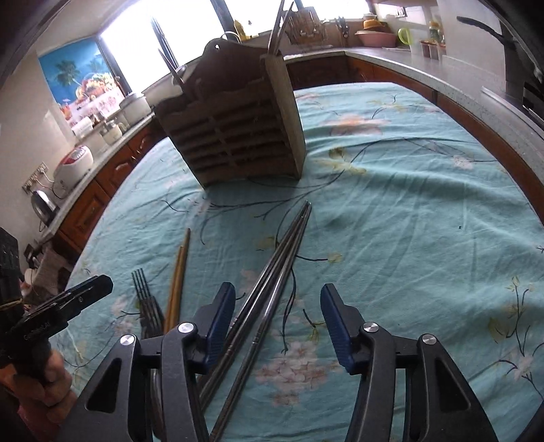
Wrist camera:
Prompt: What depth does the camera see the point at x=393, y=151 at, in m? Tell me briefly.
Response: In camera coordinates, the point at x=393, y=151 has a depth of 0.207 m.

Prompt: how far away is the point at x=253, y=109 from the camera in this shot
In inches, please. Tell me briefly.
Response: The point at x=253, y=109 sits 6.7 in from the camera.

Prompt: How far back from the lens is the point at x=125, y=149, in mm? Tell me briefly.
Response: The camera sees the point at x=125, y=149 at a depth of 1011 mm.

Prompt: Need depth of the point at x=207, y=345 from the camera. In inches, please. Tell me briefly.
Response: Seen from the camera, the point at x=207, y=345 lies at a depth of 2.7 in.

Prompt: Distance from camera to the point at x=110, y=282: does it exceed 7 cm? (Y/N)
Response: Y.

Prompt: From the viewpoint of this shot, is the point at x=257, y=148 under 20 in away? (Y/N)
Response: Y.

